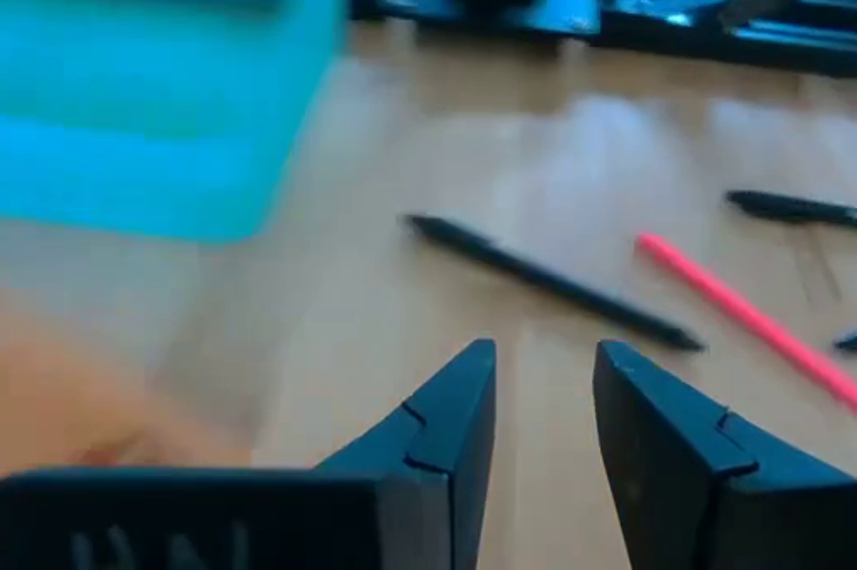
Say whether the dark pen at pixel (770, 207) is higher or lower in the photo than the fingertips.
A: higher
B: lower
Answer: A
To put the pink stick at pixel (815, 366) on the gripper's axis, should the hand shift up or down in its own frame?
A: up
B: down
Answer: B
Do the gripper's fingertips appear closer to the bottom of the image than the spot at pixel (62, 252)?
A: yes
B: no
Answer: A
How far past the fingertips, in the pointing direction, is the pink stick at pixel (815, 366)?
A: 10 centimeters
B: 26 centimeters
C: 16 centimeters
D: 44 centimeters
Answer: A
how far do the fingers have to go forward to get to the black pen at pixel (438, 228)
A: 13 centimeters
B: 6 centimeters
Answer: A
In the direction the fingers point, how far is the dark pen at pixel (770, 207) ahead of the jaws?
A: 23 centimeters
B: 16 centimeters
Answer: B
